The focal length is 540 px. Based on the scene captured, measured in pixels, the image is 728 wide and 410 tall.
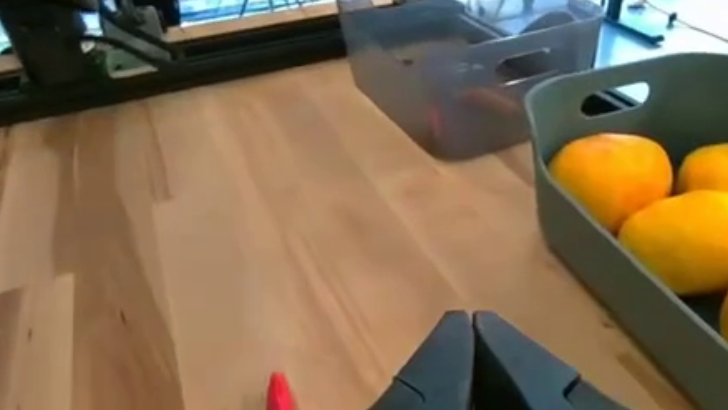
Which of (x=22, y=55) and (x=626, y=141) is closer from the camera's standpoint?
(x=626, y=141)

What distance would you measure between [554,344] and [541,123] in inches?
4.41

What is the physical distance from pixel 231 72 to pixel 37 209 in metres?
0.208

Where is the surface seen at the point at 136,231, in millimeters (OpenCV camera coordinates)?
(-134, 17, 338)

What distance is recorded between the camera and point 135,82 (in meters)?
0.487

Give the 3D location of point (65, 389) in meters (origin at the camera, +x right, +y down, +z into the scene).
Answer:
(-0.130, 0.081, 0.247)

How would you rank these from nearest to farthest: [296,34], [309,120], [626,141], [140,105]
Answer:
[626,141] → [309,120] → [140,105] → [296,34]

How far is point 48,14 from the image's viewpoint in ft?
1.486

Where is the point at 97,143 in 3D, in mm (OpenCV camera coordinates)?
(-199, -45, 434)

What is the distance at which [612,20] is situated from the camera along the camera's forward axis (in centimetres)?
288.3

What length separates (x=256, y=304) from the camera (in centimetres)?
27.7

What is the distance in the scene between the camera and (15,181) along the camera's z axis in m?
0.398

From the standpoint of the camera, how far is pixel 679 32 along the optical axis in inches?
109.08

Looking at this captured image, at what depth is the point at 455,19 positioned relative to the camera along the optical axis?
52.5cm

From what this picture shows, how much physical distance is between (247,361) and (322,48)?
1.173 ft

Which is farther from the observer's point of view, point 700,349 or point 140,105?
point 140,105

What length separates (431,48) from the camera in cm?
52.3

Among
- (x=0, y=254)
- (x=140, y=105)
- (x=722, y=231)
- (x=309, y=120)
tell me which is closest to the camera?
(x=722, y=231)

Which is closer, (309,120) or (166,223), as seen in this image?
(166,223)

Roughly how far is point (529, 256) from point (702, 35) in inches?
122.65

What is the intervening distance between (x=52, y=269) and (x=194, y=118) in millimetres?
178

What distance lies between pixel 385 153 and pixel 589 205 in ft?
0.538

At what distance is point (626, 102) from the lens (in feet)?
0.998
